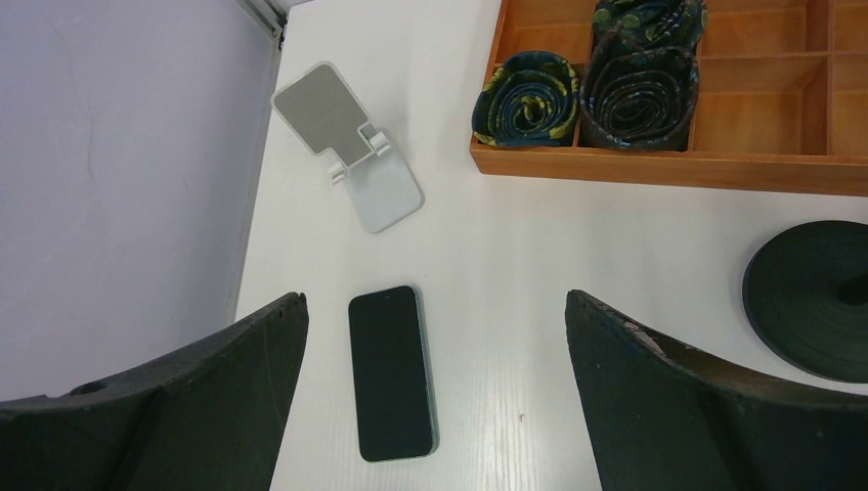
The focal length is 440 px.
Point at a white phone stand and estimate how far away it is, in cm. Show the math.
Pixel: (348, 144)
Edges: (299, 79), (403, 218)
Size in the image = sqrt((403 - 299)^2 + (218 - 79)^2) = 174 px
Real size: about 15.5 cm
Depth = focal length * real size / size in the image = 440 * 15.5 / 174 = 39.2 cm
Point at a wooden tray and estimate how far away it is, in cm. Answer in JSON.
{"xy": [665, 170], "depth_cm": 34.6}
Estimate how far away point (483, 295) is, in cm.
39.3
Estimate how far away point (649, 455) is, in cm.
9.0
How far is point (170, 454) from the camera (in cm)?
7.3
